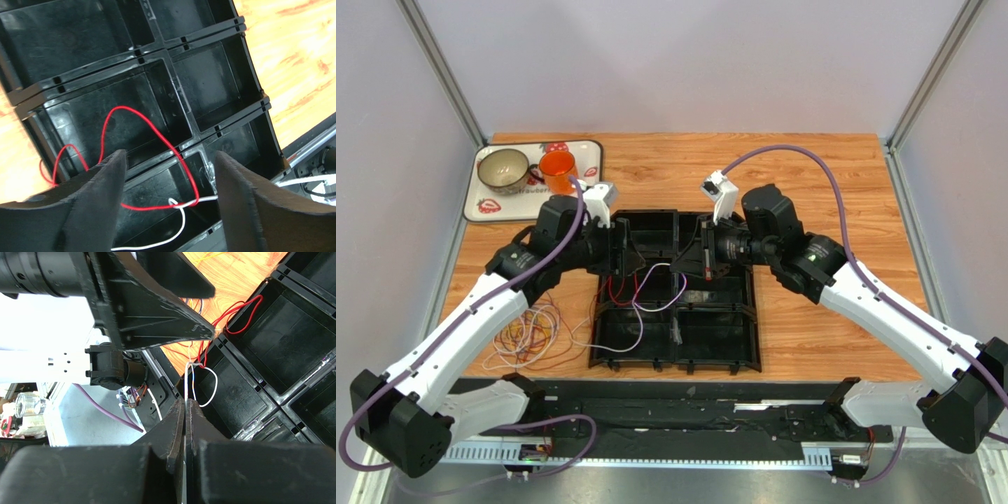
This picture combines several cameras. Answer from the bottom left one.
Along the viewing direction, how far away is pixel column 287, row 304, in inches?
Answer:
13.6 inches
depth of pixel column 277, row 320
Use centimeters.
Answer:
35.4 centimeters
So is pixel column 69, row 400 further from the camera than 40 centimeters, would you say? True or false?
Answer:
true
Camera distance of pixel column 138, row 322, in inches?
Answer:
7.1 inches
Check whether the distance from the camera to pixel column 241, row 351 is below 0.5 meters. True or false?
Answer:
true
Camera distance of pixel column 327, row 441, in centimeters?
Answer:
26.6 centimeters
